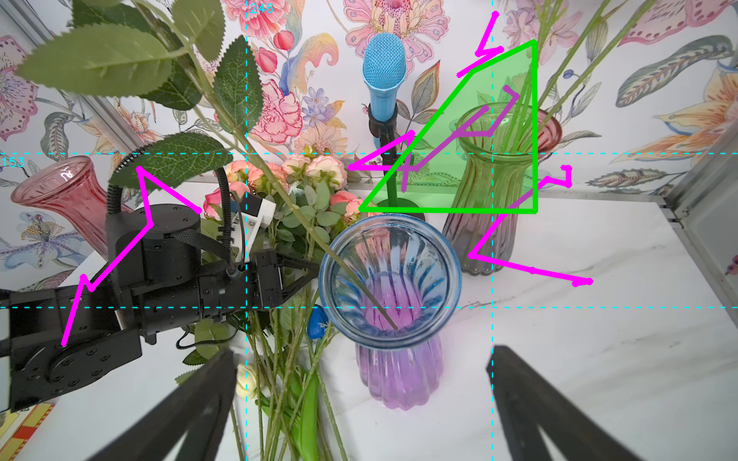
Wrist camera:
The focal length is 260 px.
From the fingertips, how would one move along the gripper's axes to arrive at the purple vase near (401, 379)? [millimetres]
The hand-frame displacement from the fingertips to the purple vase near (401, 379) is 40 mm right, 161 mm down and 103 mm forward.
